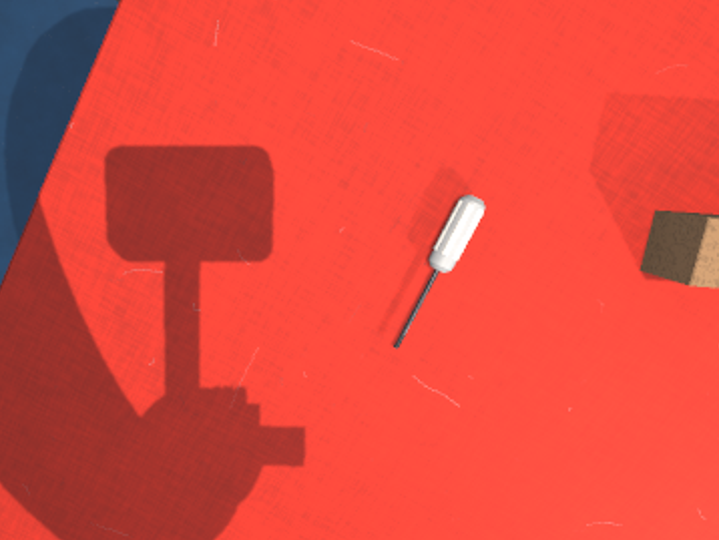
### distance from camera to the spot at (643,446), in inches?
Around 17.0 in

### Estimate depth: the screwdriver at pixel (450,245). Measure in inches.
Around 14.8 in

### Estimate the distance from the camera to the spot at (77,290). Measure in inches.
Around 14.6 in

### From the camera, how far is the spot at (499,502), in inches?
Around 16.9 in

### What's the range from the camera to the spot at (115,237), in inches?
Around 14.6 in

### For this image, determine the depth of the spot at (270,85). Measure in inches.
Around 14.4 in

